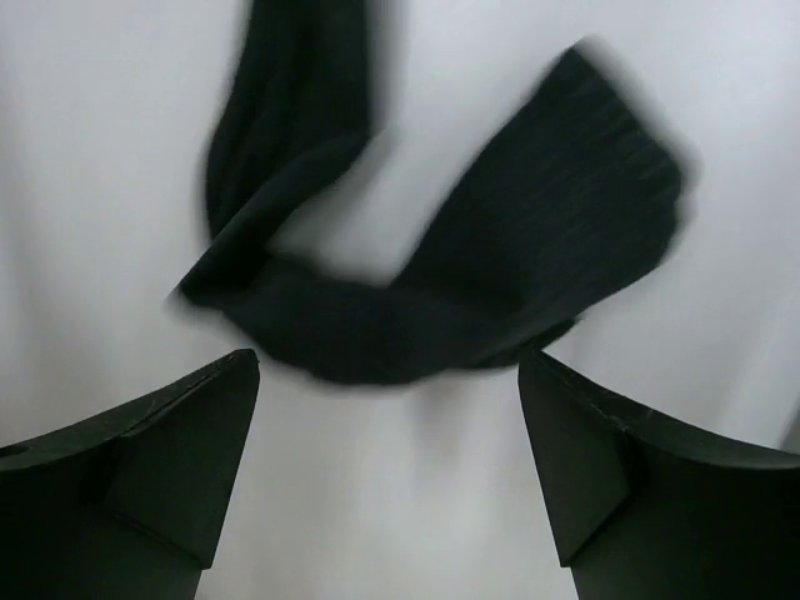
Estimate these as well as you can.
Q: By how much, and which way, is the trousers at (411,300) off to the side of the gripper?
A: For the trousers at (411,300): 1.0 centimetres right.
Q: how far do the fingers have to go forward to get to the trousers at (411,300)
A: Close to 7.0 centimetres.
